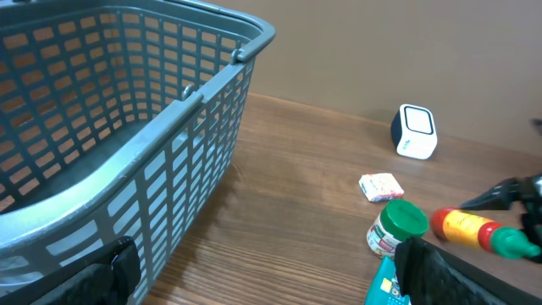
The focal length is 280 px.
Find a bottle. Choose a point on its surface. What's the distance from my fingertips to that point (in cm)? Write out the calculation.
Where the fingertips would meet: at (269, 250), depth ≈ 9.5 cm
Bottle: at (461, 228), depth ≈ 42.8 cm
Ahead = object depth − fingertip depth = 42.8 − 9.5 = 33.3 cm
Right of the fingertips ≈ 30.0 cm
Down from the fingertips ≈ 8.4 cm
Total distance = √(ahead² + right² + down²) = √(33.3² + 30.0² + 8.4²) = 45.6 cm
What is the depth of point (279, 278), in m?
0.402
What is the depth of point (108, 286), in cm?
8.0
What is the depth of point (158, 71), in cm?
49.9
